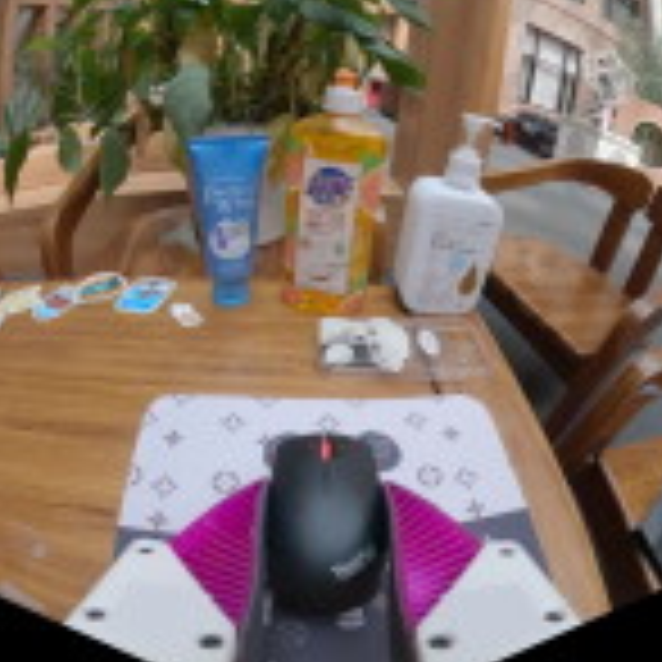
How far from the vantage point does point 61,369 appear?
0.927ft

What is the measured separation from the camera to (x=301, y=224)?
327 mm

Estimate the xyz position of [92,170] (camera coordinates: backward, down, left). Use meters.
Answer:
(-0.733, -0.373, 0.542)

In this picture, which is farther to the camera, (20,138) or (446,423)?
(20,138)

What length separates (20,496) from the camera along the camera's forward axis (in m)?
0.184

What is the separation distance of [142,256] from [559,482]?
90.8 cm

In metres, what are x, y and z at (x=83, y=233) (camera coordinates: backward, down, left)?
(-1.291, -0.385, 0.956)

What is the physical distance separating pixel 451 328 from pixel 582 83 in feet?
23.444

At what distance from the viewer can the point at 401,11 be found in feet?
1.624

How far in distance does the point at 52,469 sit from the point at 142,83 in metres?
0.634

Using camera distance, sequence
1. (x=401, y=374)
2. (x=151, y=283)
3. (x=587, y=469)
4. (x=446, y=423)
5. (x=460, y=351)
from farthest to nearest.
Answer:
(x=587, y=469), (x=151, y=283), (x=460, y=351), (x=401, y=374), (x=446, y=423)

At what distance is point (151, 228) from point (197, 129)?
544 mm

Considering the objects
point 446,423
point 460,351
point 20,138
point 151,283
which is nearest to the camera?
point 446,423

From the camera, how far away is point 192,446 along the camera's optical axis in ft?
0.801

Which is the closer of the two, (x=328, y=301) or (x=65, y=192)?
(x=328, y=301)

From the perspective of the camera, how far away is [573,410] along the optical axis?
0.630 meters

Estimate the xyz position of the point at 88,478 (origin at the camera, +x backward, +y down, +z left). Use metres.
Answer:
(-0.211, 0.096, 0.159)

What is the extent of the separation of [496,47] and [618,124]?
5482 millimetres

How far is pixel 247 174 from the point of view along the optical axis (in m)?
0.310

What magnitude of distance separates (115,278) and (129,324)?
95mm

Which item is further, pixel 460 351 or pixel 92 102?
pixel 92 102

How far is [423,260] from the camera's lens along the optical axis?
1.171 ft

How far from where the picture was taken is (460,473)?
246 mm
